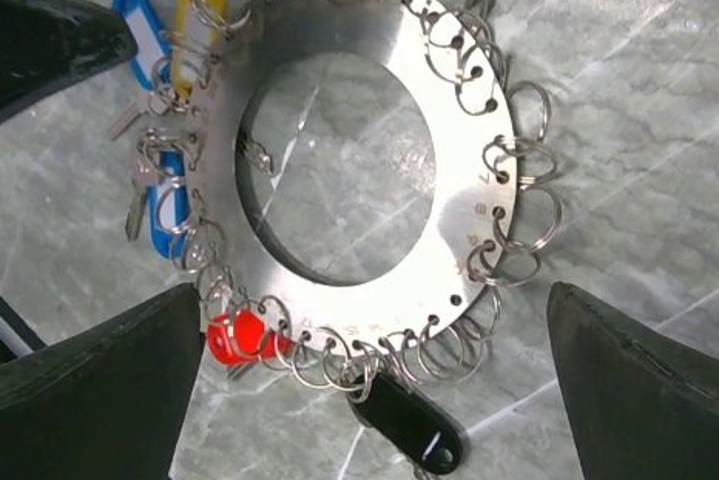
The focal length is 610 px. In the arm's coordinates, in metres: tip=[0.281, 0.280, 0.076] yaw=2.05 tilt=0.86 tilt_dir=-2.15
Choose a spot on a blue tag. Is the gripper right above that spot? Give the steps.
Blue tag: at (130, 2)
Where the gripper would land: (472, 252)
Offset right in the picture ≈ -0.156 m
Offset up in the picture ≈ 0.095 m
Picture right, in the arm's axes = (cos(yaw), sin(yaw)) = (cos(2.05), sin(2.05)) = (-0.461, 0.887)
Picture up, in the arm's axes = (-sin(yaw), cos(yaw)) = (-0.887, -0.461)
Move = offset right · picture right + offset up · picture up = -0.156 · (-0.461, 0.887) + 0.095 · (-0.887, -0.461) = (-0.012, -0.182) m
Target = tip + move = (0.281, 0.280) + (-0.012, -0.182) = (0.269, 0.098) m
Distance to move = √((-0.012)² + (-0.182)²) = 0.182 m
Lined up (within 0.02 m)? 0.182 ≥ 0.02, so no
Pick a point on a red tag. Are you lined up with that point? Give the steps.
Red tag: at (250, 329)
Where the gripper would land: (472, 252)
Offset right in the picture ≈ -0.096 m
Offset up in the picture ≈ -0.042 m
Picture right, in the arm's axes = (cos(yaw), sin(yaw)) = (cos(2.05), sin(2.05)) = (-0.461, 0.887)
Picture up, in the arm's axes = (-sin(yaw), cos(yaw)) = (-0.887, -0.461)
Move = offset right · picture right + offset up · picture up = -0.096 · (-0.461, 0.887) + (-0.042) · (-0.887, -0.461) = (0.082, -0.066) m
Target = tip + move = (0.281, 0.280) + (0.082, -0.066) = (0.363, 0.214) m
Distance to move = √(0.082² + (-0.066)²) = 0.105 m
Lined up (within 0.02 m)? 0.105 ≥ 0.02, so no
